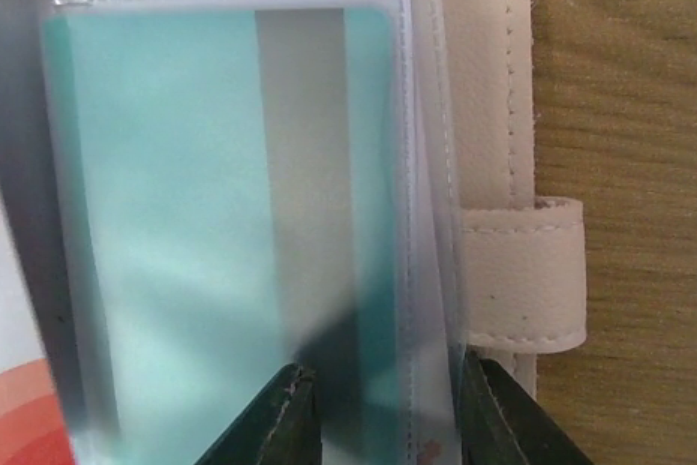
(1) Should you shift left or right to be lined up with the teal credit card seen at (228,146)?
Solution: Left.
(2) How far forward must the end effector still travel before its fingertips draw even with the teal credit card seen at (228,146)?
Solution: 0.9 centimeters.
